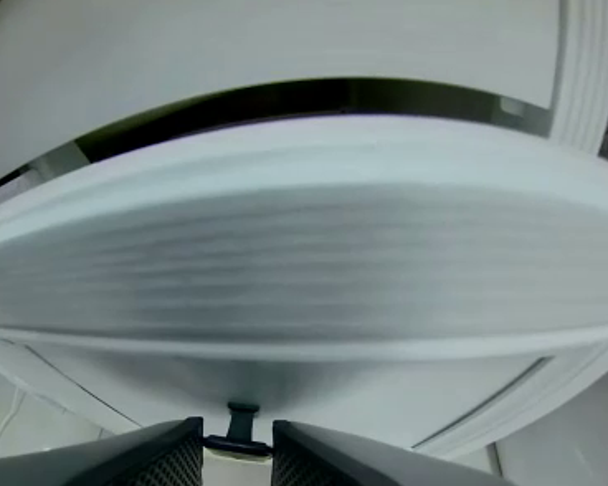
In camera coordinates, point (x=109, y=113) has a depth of 10.6 cm.
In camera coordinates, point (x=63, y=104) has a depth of 9.6 cm.
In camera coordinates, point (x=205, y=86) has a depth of 10.9 cm.
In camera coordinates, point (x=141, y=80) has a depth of 10.1 cm.
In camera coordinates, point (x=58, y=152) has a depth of 11.9 cm.
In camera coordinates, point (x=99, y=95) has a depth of 10.0 cm.
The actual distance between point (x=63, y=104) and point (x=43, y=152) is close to 3.6 cm.
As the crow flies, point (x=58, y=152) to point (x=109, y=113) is 6.1 cm.
